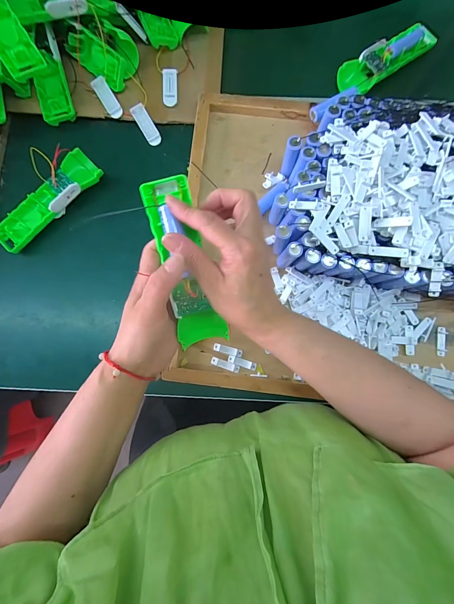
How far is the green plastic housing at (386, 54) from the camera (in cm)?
42.2
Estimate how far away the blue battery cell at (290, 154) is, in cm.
36.2
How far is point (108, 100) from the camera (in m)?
0.404
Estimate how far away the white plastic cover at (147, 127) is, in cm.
41.0
